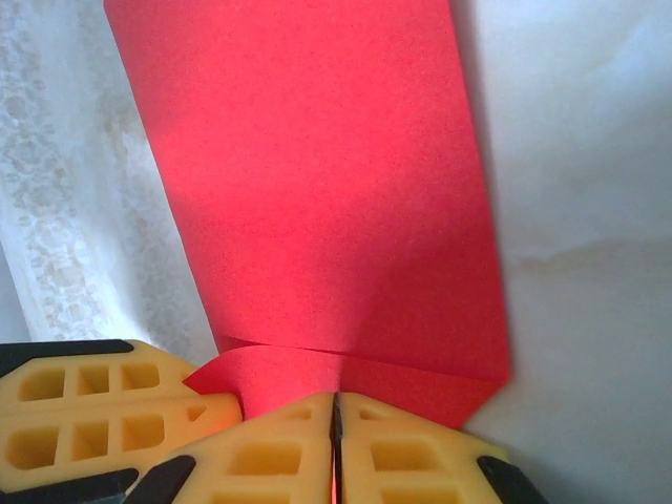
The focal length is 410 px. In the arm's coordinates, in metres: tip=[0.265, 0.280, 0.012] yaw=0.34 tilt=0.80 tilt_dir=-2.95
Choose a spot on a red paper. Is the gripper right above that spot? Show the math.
Red paper: pixel (307, 121)
Spot straight below the gripper: (344, 408)
Gap right in the image ≈ -0.009 m
Gap up in the image ≈ 0.062 m
Image right, in the arm's axes = (cos(yaw), sin(yaw)) = (cos(0.34), sin(0.34)) = (0.943, 0.333)
Image up, in the arm's axes = (-sin(yaw), cos(yaw)) = (-0.333, 0.943)
Move = gap right × image right + gap up × image up = -0.009 × (0.943, 0.333) + 0.062 × (-0.333, 0.943) = (-0.029, 0.055) m
New position = tip + move = (0.265, 0.280) + (-0.029, 0.055) = (0.236, 0.335) m
Length of the move = √((-0.029)² + 0.055²) = 0.062 m
Lined up (within 0.02 m)? 0.062 ≥ 0.02, so no
